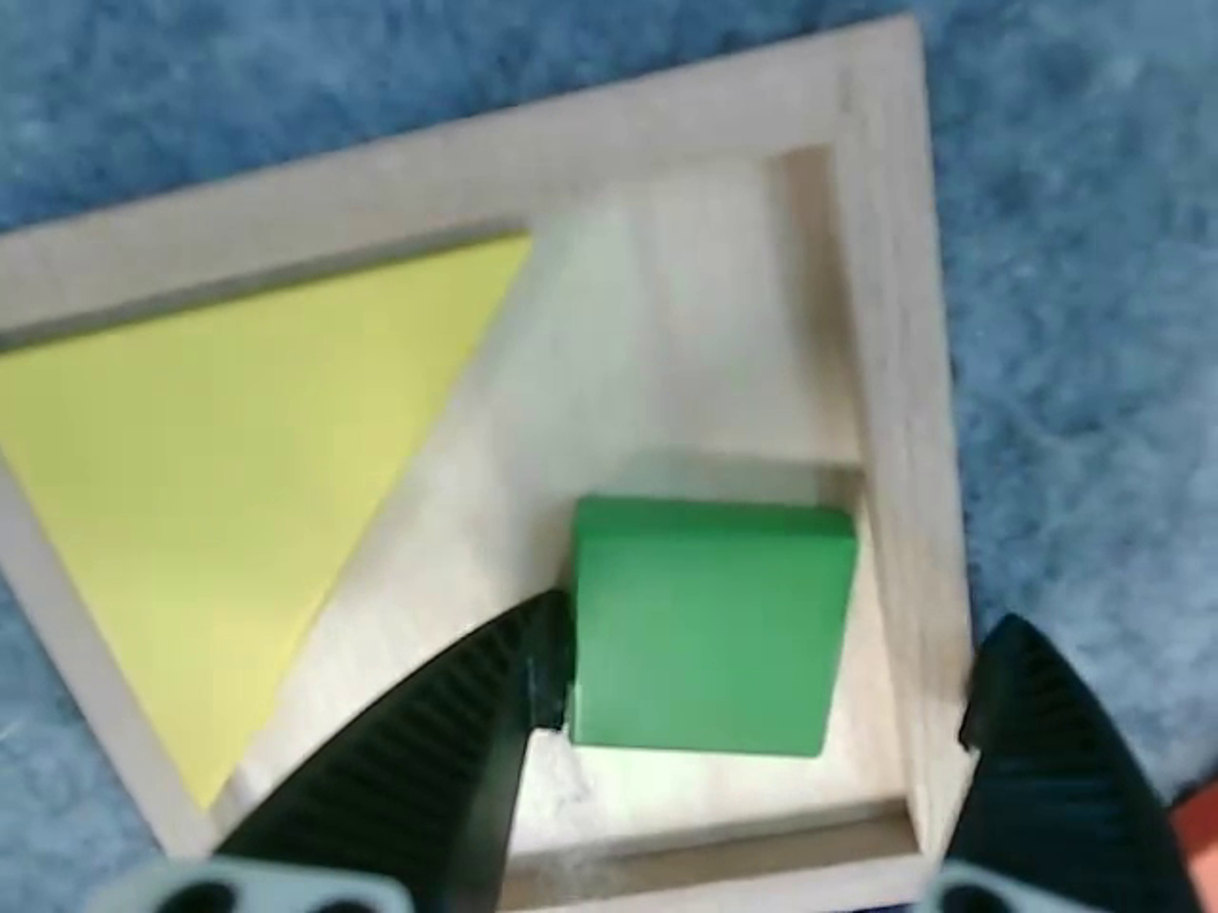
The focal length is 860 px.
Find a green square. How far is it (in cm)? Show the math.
Pixel: (707, 624)
Edges: (575, 620), (843, 633)
Size in the image = √((843 − 575)² + (633 − 620)²) = 268 px
Physical size ≈ 3.5 cm
Depth = focal length × physical size / size in the image = 860 × 3.5 / 268 = 11.2 cm
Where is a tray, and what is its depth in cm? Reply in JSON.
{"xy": [885, 284], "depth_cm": 9.0}
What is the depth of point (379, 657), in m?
0.12
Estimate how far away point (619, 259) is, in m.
0.10
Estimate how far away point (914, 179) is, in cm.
8.6
